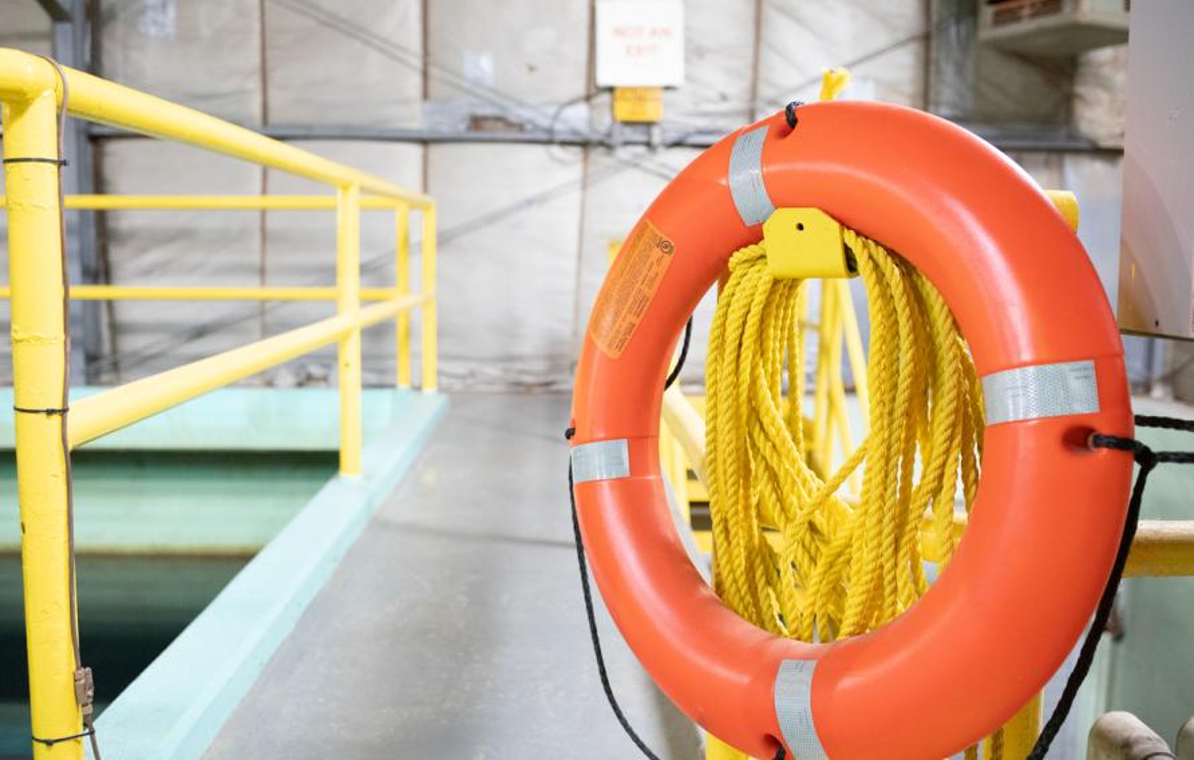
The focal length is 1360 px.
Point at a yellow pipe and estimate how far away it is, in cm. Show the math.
Location: (214, 373)
Opposite edges: (70, 427), (420, 296)
Size in the image = √((420 - 70)² + (427 - 296)²) = 374 px
True size ≈ 79.6 cm
Distance = focal length · true size / size in the image = 1360 · 79.6 / 374 = 289.5 cm
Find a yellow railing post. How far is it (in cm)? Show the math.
Location: (350, 311)
Opposite edges: (347, 185), (350, 474)
Size in the image = √((350 - 347)² + (474 - 185)²) = 289 px
True size ≈ 97.6 cm
Distance = focal length · true size / size in the image = 1360 · 97.6 / 289 = 459.3 cm
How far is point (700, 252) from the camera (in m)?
2.503
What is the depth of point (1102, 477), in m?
2.080
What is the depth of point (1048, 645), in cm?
210.1
